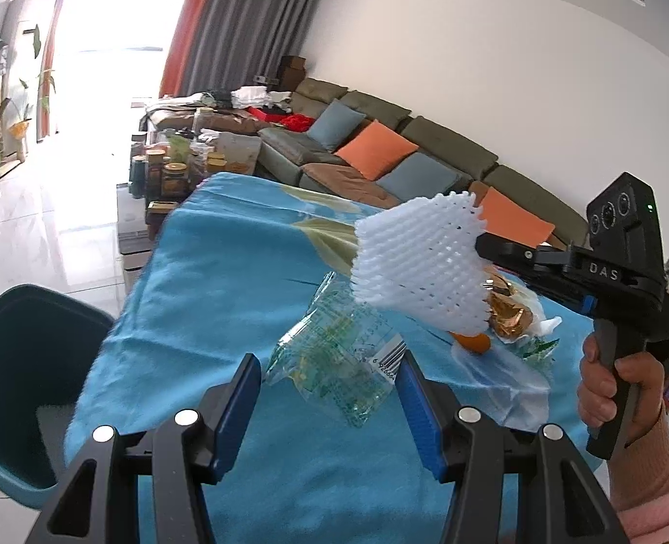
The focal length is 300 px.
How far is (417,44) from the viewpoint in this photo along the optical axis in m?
1.96

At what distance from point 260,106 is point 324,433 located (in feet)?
10.11

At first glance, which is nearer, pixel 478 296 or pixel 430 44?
pixel 478 296

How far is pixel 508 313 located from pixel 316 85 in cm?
307.9

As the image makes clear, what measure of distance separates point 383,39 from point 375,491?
10.382 ft

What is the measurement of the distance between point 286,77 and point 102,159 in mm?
2237

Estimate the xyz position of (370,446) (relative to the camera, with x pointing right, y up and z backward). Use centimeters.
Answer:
(2.2, -10.5, -15.7)

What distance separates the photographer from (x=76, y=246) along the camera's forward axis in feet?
3.64

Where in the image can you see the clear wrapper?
(338, 367)

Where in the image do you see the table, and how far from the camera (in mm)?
(236, 280), 239 mm

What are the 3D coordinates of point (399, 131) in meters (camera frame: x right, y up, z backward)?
(0.511, 1.088, -2.091)

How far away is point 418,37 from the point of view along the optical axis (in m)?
1.94

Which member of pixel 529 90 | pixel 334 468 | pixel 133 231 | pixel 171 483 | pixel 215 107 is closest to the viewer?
pixel 171 483

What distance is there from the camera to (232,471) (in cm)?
12.0

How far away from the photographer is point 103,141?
7.099ft

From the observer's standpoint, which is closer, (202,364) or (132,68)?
(202,364)

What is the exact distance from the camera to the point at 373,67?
233.1cm

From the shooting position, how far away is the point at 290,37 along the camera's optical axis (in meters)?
2.88

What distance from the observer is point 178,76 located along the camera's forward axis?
252.0 cm

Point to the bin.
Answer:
[7,382]
